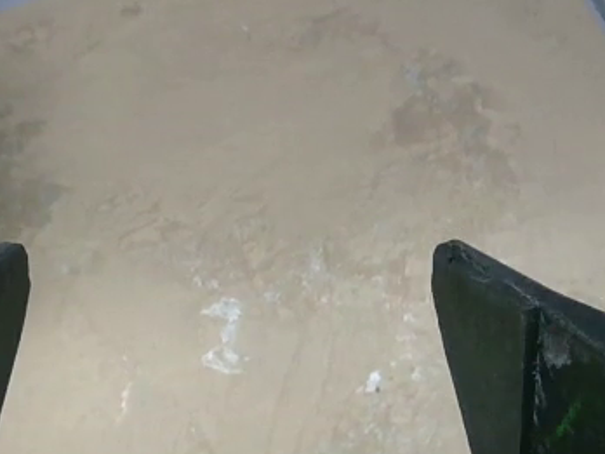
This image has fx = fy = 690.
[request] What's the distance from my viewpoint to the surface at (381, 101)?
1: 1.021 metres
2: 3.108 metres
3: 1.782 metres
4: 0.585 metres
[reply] 4: 0.585 metres
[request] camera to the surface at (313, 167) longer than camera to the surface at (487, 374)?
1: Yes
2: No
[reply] 1: Yes
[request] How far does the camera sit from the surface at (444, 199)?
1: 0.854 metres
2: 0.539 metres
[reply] 2: 0.539 metres
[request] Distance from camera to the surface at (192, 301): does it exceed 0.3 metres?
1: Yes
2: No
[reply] 1: Yes
